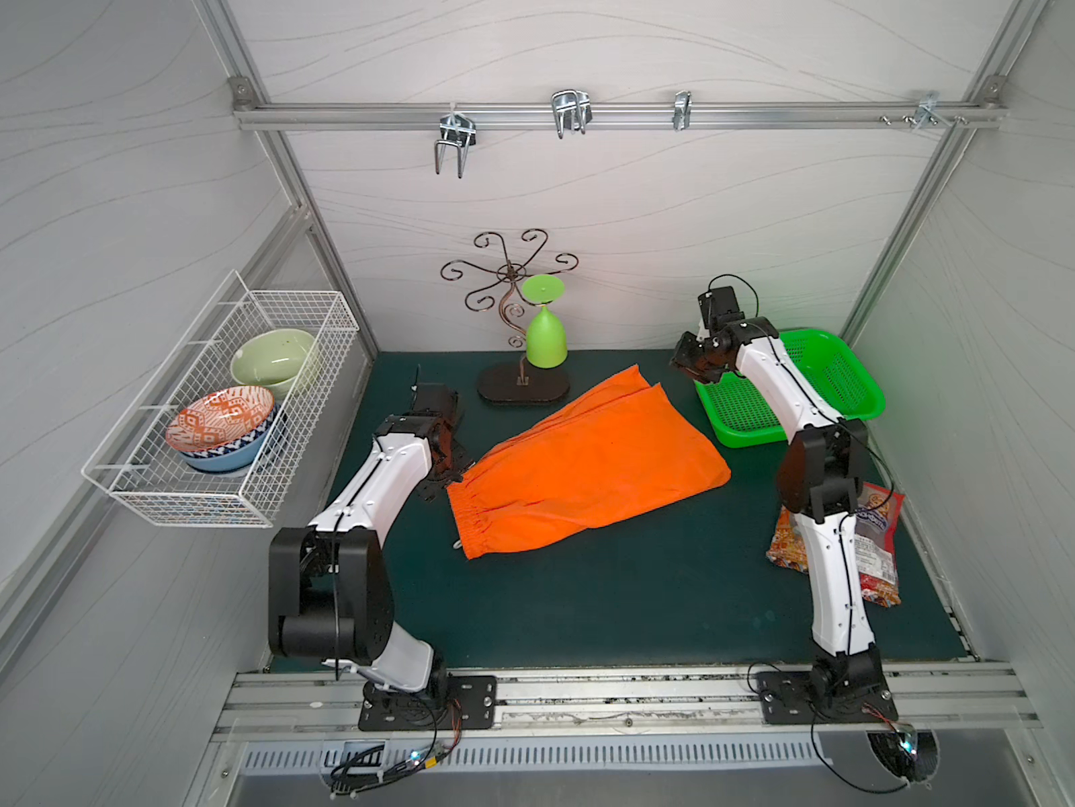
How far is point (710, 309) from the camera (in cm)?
84.3
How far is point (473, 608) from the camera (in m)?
0.88
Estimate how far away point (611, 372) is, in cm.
116.6
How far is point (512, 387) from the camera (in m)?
1.15
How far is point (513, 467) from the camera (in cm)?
96.6
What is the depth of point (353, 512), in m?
0.49
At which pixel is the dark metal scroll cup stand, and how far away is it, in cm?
(523, 382), 115.0 cm
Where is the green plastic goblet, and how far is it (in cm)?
(547, 346), 94.0 cm
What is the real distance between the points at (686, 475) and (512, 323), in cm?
47.2
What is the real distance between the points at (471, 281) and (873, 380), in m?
0.87
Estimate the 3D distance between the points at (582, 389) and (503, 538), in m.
0.40
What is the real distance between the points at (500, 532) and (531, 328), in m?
0.38
